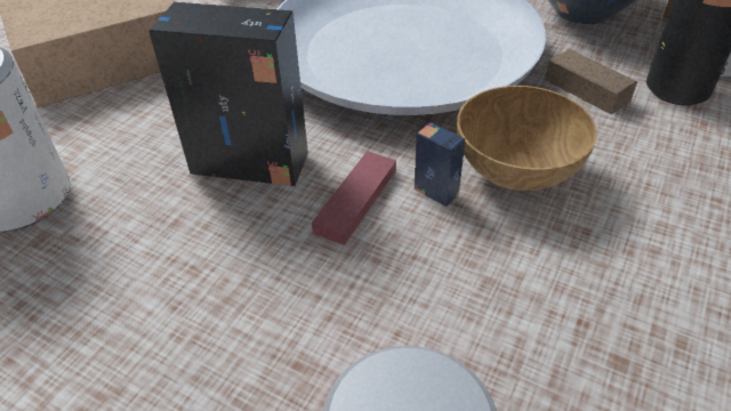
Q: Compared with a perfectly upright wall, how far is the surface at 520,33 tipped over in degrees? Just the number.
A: 60
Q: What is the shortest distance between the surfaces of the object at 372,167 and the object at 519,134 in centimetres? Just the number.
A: 5
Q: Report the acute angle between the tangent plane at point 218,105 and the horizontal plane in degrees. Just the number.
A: 90
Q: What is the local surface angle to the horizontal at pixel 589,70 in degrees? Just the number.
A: 0
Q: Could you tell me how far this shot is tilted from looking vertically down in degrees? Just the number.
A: 45
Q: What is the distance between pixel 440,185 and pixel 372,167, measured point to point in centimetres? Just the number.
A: 5
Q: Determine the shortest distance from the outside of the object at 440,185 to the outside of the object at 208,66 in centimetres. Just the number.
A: 9
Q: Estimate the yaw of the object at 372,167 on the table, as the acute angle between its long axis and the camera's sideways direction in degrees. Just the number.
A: 63
